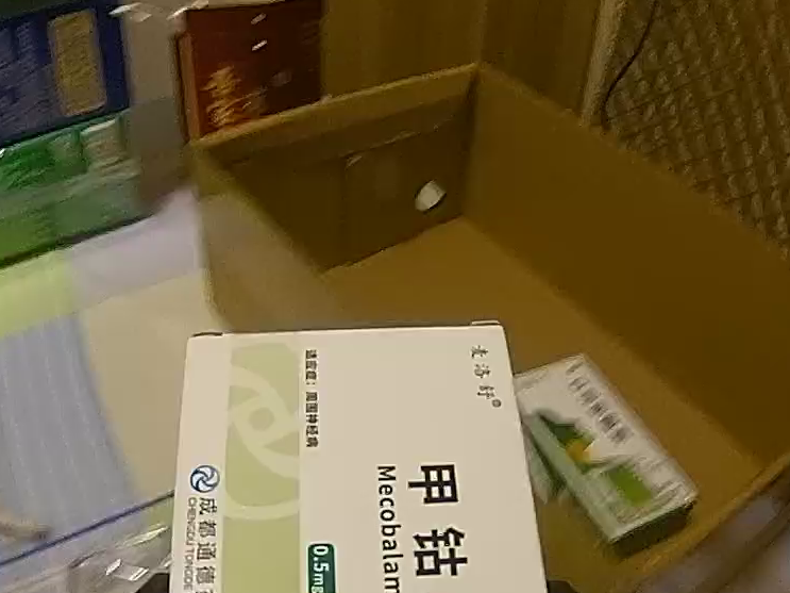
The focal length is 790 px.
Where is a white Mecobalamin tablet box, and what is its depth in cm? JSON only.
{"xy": [368, 533], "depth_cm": 14.3}
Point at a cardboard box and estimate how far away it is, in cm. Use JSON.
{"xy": [602, 235], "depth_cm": 46.4}
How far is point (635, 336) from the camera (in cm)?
47.8
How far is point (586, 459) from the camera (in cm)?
38.9
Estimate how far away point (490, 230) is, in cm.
56.1
